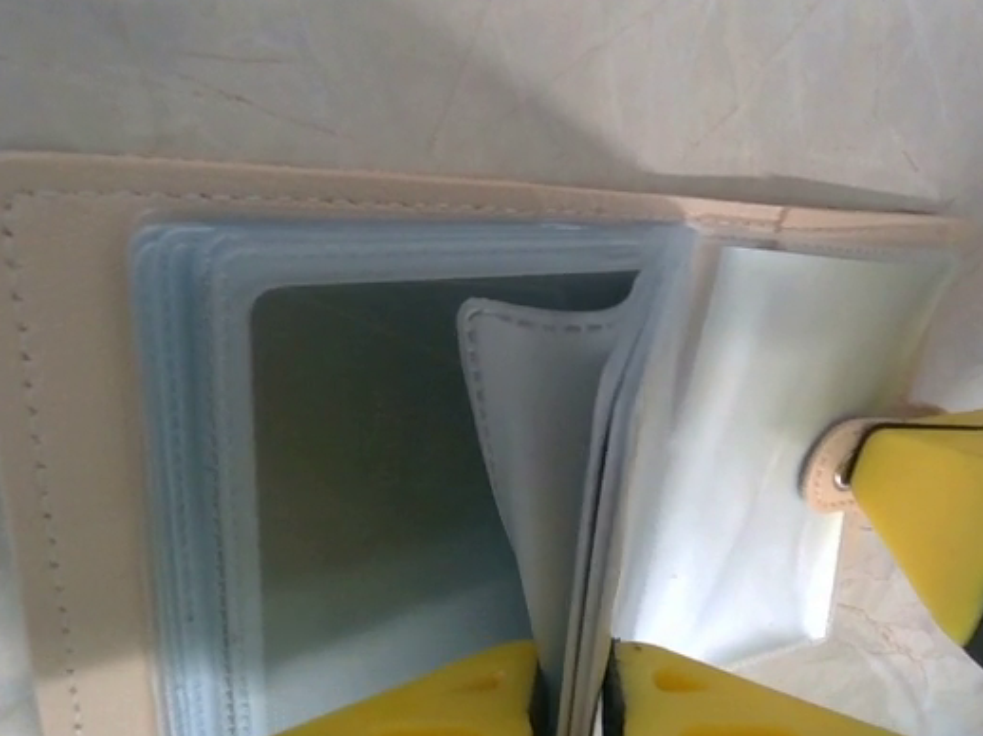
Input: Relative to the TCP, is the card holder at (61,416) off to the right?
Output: Nope.
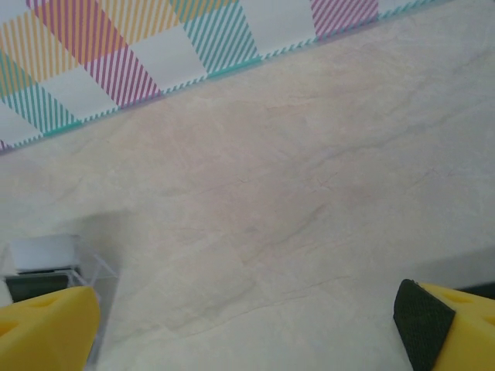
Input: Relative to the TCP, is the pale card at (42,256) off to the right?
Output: Nope.
